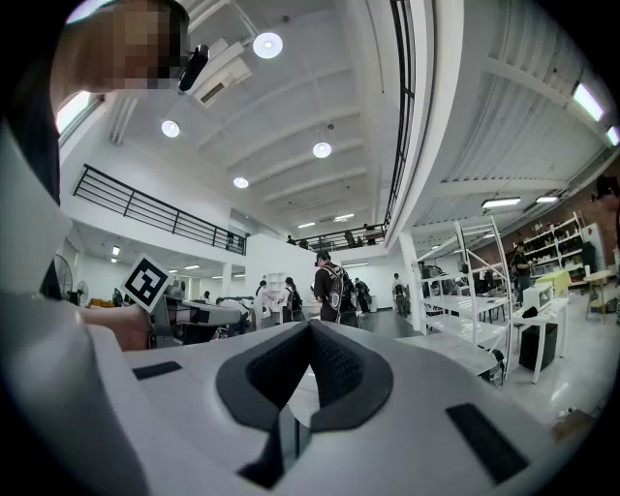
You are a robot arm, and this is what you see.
(1) Please tell me the depth of point column 228, row 257 as seen from the camera.
A) 10.2 feet
B) 17.0 feet
C) 6.1 feet
Solution: B) 17.0 feet
(2) quick q: point column 381, row 134 under 5 feet from the cam?
A) Yes
B) No
Solution: B) No
(3) how far away is point column 444, row 220 from point column 228, row 257
A) 13.1 feet
B) 23.6 feet
Solution: B) 23.6 feet
